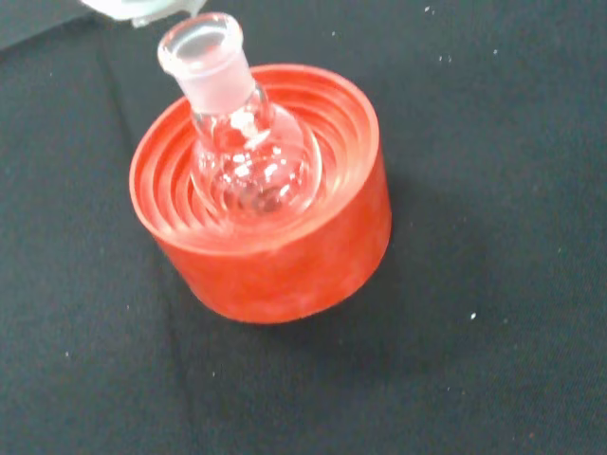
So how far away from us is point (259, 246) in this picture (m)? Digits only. 0.186
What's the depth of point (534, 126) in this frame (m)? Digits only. 0.258
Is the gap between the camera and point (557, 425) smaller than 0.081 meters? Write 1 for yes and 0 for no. 0
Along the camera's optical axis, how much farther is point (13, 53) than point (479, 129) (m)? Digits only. 0.116
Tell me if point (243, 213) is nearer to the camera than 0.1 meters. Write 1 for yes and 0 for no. 0
